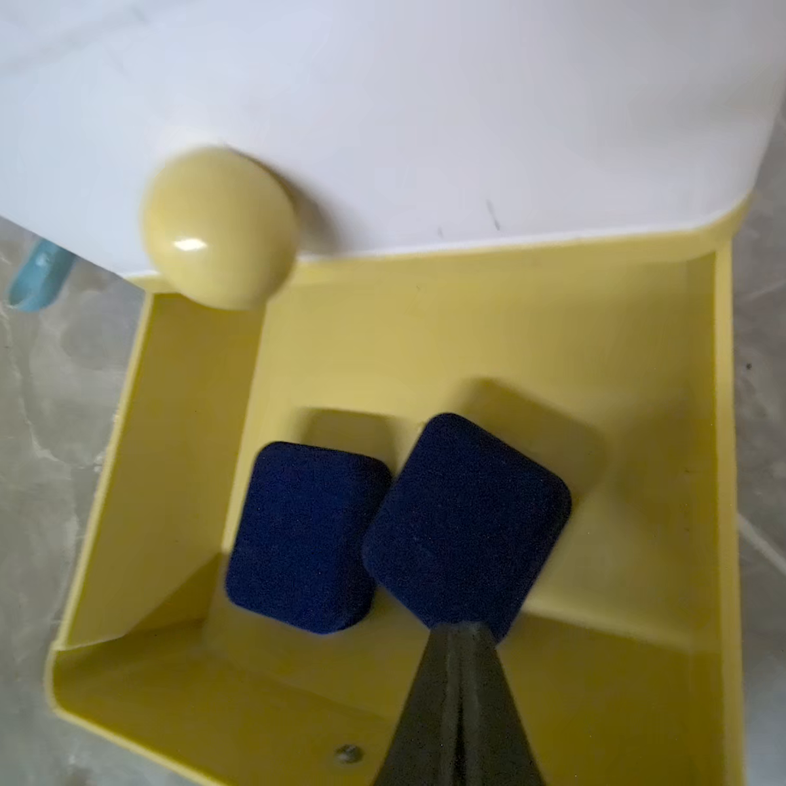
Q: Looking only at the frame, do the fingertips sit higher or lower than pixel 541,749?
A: higher
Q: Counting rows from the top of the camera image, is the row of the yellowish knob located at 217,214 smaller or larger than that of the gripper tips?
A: smaller
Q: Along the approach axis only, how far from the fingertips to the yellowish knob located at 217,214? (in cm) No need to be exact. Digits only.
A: 2
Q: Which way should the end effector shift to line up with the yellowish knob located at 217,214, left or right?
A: left
